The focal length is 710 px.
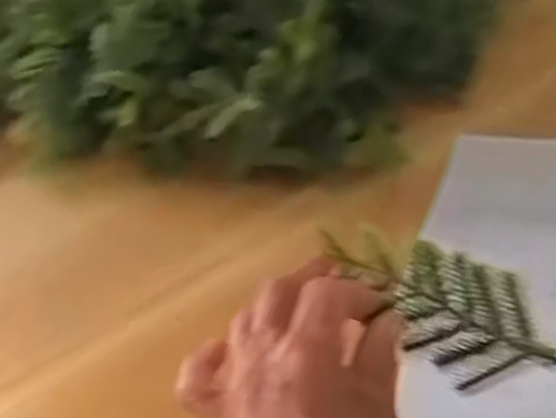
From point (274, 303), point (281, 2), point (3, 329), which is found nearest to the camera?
point (274, 303)

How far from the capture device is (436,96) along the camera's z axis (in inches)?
21.32

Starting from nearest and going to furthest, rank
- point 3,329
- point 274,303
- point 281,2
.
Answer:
point 274,303
point 3,329
point 281,2

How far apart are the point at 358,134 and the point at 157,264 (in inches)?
6.21

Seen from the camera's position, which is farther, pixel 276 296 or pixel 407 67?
pixel 407 67

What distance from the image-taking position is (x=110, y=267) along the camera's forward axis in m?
0.45

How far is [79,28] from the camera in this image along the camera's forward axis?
0.53 m

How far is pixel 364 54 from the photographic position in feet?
1.71

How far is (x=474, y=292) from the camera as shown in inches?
12.05

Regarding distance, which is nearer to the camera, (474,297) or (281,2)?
(474,297)

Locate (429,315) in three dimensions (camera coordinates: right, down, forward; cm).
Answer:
(6.8, 4.8, 31.7)

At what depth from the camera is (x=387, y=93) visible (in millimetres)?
534

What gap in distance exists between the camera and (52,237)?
18.60 inches

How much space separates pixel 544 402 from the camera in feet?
1.12

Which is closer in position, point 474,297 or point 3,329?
point 474,297

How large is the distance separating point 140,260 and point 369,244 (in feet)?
0.61

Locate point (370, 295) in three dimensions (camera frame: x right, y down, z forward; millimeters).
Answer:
(41, 38, 314)

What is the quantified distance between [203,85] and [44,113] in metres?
0.12

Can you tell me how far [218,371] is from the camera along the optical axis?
12.53 inches

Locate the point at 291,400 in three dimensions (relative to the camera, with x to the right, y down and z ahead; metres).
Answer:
(0.005, 0.069, 0.256)

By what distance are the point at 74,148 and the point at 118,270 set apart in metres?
0.12

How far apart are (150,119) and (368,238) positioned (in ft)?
0.90

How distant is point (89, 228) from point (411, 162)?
218 mm
